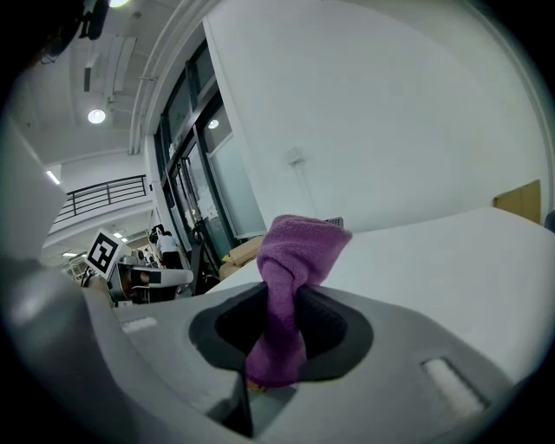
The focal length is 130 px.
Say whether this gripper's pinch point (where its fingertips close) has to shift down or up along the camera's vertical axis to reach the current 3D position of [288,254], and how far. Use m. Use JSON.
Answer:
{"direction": "up", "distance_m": 0.027}

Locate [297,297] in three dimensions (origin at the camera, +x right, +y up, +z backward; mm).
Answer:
(15, -57, -89)

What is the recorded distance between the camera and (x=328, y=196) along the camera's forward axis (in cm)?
70.9

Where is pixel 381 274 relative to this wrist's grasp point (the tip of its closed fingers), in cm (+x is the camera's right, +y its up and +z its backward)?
(28.7, -9.5, -18.3)

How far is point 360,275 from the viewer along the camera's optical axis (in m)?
0.33

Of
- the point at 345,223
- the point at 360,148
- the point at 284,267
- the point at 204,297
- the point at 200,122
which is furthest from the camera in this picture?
the point at 200,122

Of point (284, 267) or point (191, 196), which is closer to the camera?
point (284, 267)

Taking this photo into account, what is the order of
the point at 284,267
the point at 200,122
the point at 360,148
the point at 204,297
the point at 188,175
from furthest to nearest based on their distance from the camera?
1. the point at 188,175
2. the point at 200,122
3. the point at 360,148
4. the point at 284,267
5. the point at 204,297

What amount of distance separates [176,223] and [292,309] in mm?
4343

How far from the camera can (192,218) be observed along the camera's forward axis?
2272 mm

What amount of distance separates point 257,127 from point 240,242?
149.4 cm

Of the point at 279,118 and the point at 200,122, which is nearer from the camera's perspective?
the point at 279,118

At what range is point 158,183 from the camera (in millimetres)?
3078

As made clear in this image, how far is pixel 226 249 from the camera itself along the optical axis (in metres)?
2.01

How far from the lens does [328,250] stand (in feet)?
0.33

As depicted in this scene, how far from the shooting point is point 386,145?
1.568 ft

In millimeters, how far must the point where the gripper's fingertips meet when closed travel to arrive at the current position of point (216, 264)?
2599

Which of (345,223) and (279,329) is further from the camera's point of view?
(345,223)

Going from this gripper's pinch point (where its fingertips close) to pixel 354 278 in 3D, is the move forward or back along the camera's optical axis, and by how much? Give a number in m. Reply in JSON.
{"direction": "forward", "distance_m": 0.219}

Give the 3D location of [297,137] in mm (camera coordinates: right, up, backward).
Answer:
(116, 491, -700)

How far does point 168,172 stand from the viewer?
2.52 meters

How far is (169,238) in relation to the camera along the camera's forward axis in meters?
3.06

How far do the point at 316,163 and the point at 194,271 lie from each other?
121.5cm

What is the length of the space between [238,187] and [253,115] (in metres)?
0.90

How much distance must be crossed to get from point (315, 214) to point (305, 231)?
708mm

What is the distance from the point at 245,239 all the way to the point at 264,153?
4.087ft

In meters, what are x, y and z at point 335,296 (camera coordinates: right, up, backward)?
(0.038, -0.051, -0.077)
